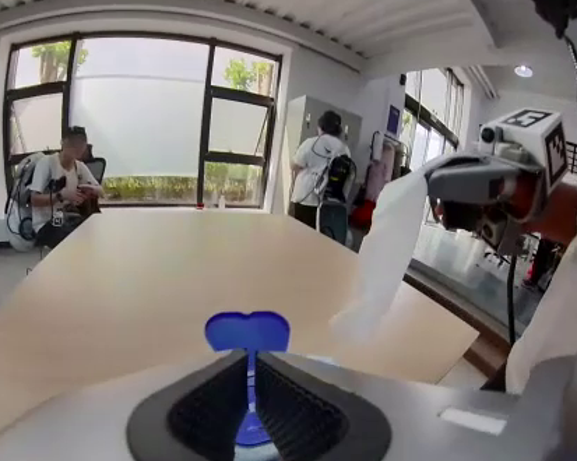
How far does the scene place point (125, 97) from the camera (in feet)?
6.266

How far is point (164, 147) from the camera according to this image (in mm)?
2369

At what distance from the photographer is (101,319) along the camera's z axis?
25.8 centimetres

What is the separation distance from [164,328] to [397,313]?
516 millimetres

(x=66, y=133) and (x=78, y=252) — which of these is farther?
(x=66, y=133)

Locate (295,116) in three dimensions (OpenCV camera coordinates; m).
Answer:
(0.120, -1.421, 2.506)

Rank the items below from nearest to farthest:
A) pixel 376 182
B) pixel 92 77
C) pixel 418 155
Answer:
pixel 92 77
pixel 376 182
pixel 418 155

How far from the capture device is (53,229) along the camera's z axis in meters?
0.923

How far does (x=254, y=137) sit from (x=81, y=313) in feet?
10.199

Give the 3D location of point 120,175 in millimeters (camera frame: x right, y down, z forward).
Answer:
(-2157, -778, 2198)

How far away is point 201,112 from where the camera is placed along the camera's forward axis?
245.8 centimetres

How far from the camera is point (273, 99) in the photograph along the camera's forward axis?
112.66 inches

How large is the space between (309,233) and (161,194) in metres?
2.473

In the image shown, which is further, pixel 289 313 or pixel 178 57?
pixel 178 57

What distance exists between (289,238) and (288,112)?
7.844ft

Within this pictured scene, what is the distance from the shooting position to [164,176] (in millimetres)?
2494

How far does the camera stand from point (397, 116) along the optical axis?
3.767 meters

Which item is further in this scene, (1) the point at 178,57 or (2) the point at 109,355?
(1) the point at 178,57

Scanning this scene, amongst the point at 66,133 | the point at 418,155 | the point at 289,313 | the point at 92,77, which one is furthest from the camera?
the point at 418,155

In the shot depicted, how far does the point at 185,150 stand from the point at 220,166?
0.542 metres

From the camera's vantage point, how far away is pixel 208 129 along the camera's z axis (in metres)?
2.568

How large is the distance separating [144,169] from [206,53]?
177.1cm

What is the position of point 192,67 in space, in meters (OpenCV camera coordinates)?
(-1.151, -2.161, 2.194)
